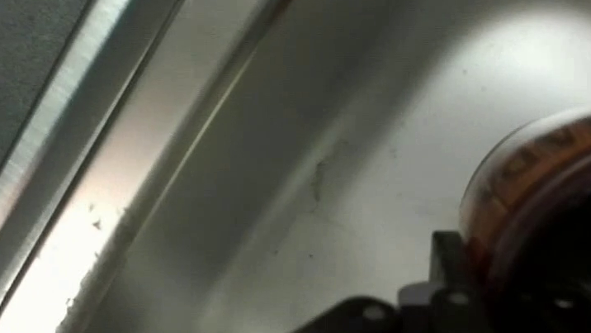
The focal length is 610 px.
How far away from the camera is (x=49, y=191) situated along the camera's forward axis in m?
0.229

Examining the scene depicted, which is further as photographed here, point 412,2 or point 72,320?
point 412,2

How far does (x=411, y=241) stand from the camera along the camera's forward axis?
34.2cm

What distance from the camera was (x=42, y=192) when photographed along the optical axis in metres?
0.230

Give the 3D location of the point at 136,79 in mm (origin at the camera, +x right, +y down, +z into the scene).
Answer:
(-52, -28, 210)

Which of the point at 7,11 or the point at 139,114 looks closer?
the point at 139,114

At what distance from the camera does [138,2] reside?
207 mm

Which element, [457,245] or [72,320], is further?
[72,320]

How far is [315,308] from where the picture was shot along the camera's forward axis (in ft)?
1.197

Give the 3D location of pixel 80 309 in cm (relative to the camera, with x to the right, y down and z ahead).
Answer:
(-8.1, 5.5, 23.5)

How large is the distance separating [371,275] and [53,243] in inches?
7.28

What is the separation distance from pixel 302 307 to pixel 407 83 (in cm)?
14.8

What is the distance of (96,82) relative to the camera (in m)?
0.217

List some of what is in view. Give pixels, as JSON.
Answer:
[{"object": "mug", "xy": [539, 167]}]

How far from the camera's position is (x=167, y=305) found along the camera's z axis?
0.329m

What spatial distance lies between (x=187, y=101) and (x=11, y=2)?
1243 mm

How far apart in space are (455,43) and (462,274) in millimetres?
202

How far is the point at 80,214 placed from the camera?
0.224 m
